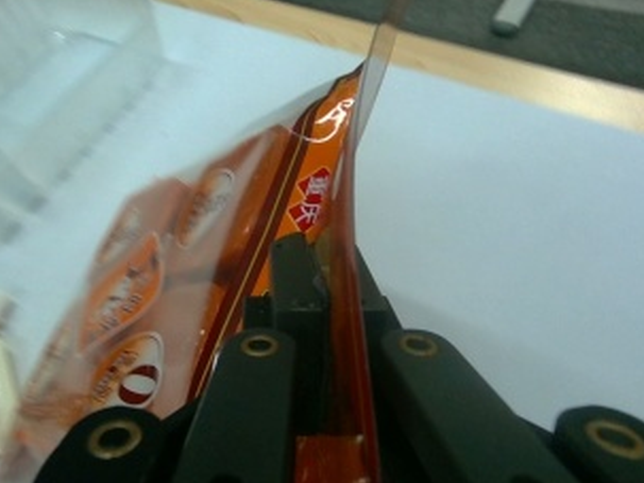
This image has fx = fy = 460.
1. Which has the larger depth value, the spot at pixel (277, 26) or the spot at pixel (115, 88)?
The spot at pixel (277, 26)
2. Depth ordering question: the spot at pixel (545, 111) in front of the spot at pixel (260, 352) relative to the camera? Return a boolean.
False
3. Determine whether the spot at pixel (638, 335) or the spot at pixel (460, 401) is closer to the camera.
The spot at pixel (460, 401)
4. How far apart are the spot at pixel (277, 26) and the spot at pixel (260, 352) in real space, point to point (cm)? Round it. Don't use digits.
Forty-one centimetres
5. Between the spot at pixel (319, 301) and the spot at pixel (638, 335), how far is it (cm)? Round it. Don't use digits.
Twenty-three centimetres
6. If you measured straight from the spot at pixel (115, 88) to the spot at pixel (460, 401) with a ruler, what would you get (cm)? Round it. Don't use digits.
Thirty-four centimetres
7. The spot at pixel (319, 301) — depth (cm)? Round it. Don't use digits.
Eight centimetres
